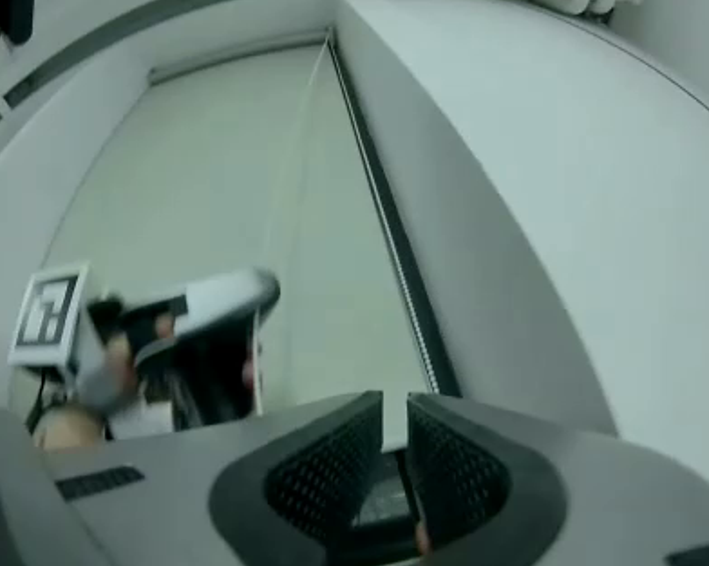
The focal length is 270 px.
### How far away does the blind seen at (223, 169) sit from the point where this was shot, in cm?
roughly 50.3 cm

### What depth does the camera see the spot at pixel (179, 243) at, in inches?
roughly 16.8 in

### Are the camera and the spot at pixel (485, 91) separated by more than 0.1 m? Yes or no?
yes

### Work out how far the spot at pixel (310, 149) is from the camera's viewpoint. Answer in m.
roughly 0.512 m

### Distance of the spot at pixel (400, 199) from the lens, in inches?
roughly 15.8 in

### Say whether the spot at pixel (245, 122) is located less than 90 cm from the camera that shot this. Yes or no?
yes

